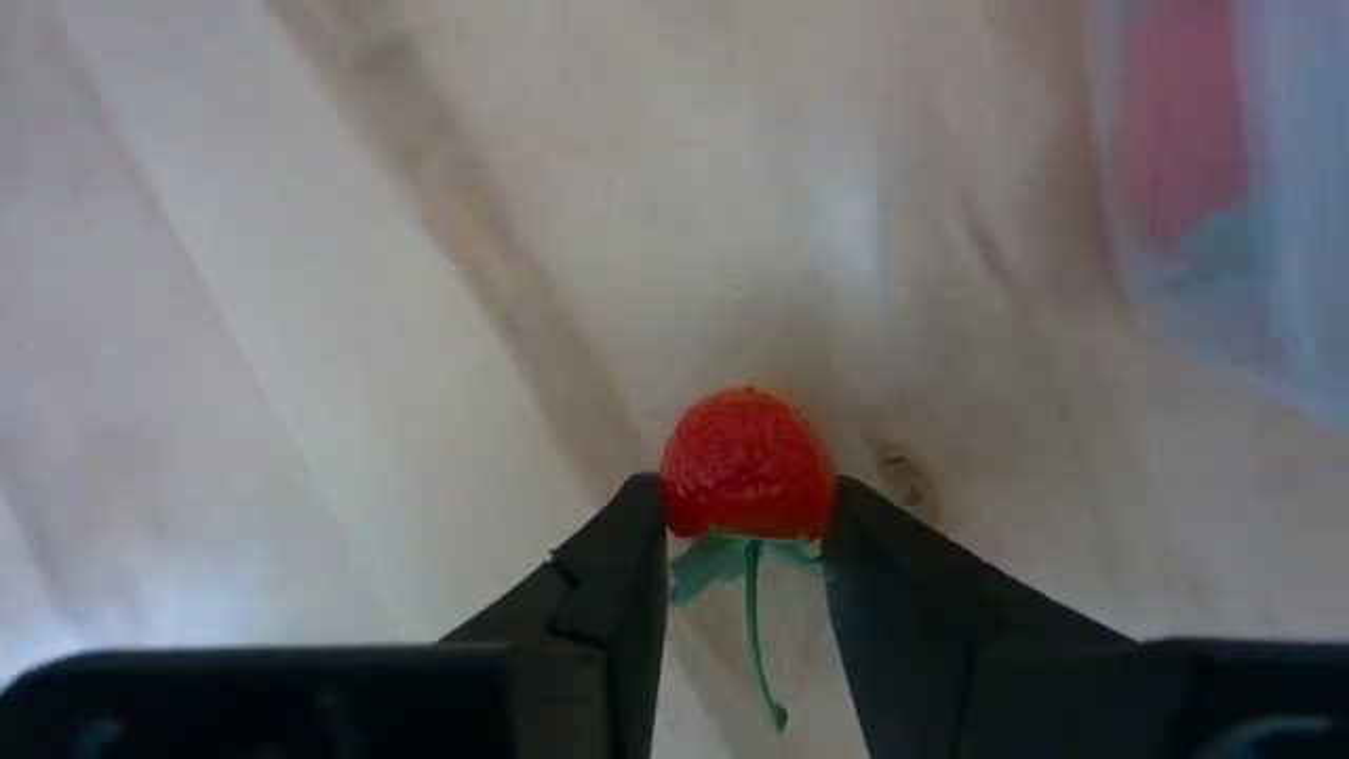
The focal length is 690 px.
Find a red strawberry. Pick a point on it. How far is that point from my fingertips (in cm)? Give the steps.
Where the fingertips would meet: pixel (743, 505), depth ≈ 11.0 cm
Red strawberry: pixel (747, 471), depth ≈ 9.4 cm
Ahead = object depth - fingertip depth = 9.4 - 11.0 = -1.6 cm
Right of the fingertips ≈ -0.1 cm
Down from the fingertips ≈ -0.7 cm
Total distance = √(ahead² + right² + down²) = √((-1.6)² + (-0.1)² + (-0.7)²) = 1.7 cm
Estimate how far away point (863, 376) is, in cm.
11.0
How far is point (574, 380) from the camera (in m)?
0.115
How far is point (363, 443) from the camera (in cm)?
12.0
